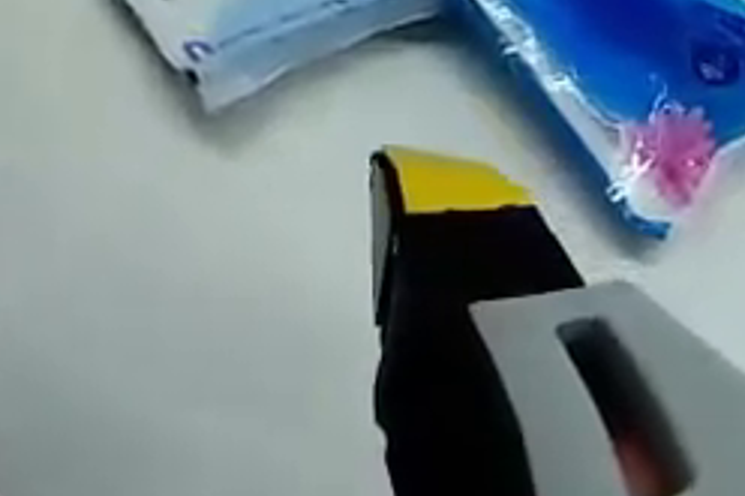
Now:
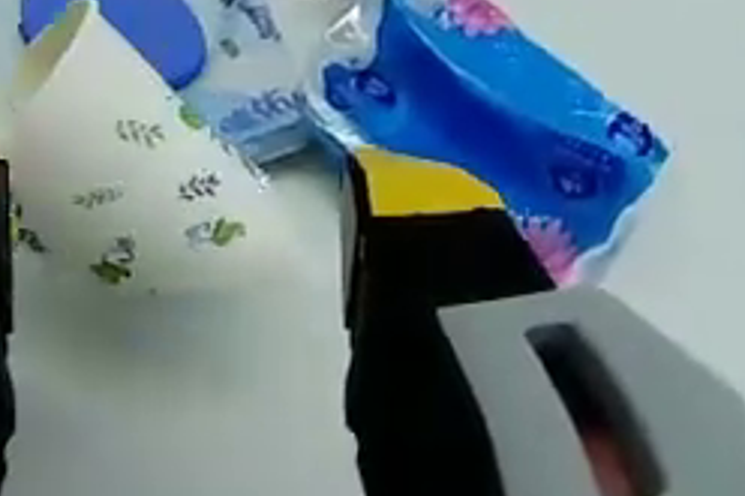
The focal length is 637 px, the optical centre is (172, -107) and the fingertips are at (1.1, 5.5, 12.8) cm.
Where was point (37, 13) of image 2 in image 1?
out of view
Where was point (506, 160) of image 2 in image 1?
[647, 38]
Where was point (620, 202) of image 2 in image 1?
out of view
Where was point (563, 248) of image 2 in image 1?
[703, 139]
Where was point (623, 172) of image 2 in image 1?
out of view
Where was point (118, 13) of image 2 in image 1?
out of view
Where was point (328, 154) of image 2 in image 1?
[464, 18]
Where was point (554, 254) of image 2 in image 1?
[693, 147]
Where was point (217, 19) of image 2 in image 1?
out of view
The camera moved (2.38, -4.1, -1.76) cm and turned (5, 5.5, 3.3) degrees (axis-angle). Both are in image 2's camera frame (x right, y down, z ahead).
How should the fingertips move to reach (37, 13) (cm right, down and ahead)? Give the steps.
Match in image 1: out of view, so can't triangulate
Depth by eye ≈ 29.3 cm
Right of the camera ≈ -6.4 cm
Down from the camera ≈ 5.7 cm
Offset = (right, down, depth) - fingertips = (-6.4, 5.7, 29.3) - (1.1, 5.5, 12.8) = (-7.5, 0.2, 16.5) cm
Between the fingers? no
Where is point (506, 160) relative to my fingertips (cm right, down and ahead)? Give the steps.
Match in image 1: (647, 38)
Lens distortion: too large to triangulate
Depth by eye ≈ 18.4 cm
Right of the camera ≈ 11.5 cm
Down from the camera ≈ 9.2 cm
Offset = (right, down, depth) - fingertips = (11.5, 9.2, 18.4) - (1.1, 5.5, 12.8) = (10.4, 3.7, 5.6) cm
Between the fingers? no
